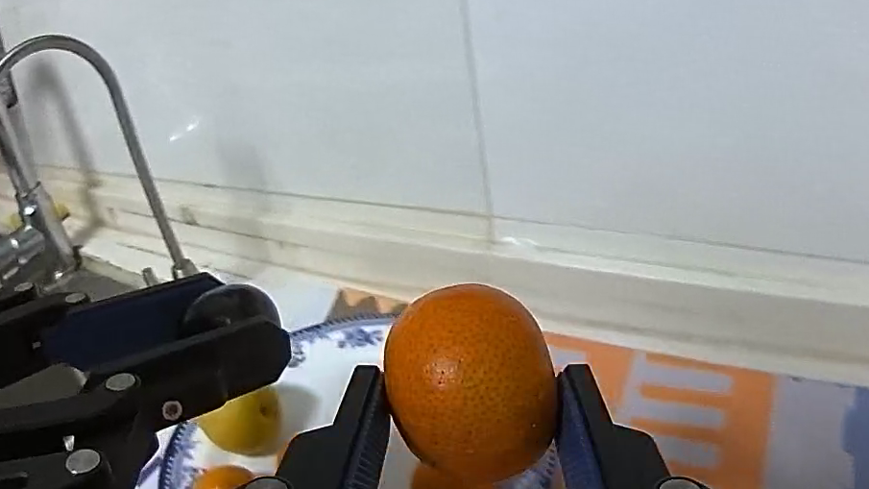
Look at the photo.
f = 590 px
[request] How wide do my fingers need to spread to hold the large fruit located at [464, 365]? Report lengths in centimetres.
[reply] Roughly 3.2 centimetres
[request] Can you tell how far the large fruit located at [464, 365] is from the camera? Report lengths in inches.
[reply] Roughly 4.0 inches
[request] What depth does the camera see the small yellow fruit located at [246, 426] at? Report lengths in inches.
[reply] Roughly 11.3 inches
